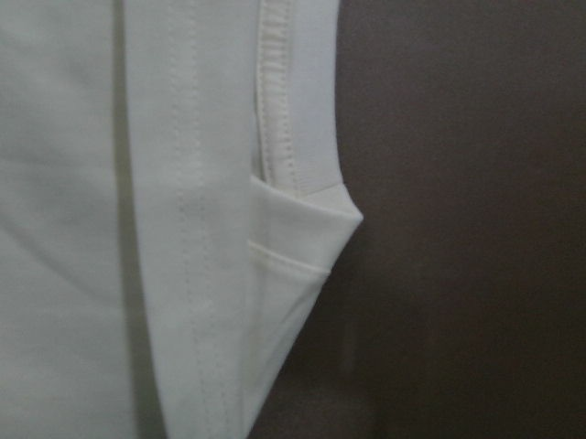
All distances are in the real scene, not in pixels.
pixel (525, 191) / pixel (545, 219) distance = 1.5 centimeters.
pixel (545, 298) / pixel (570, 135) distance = 6.9 centimeters.
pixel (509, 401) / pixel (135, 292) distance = 15.1 centimeters.
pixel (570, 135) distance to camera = 17.6 centimeters.
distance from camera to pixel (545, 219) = 17.3 centimeters.
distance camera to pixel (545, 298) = 17.4 centimeters.
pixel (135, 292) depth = 13.6 centimeters.
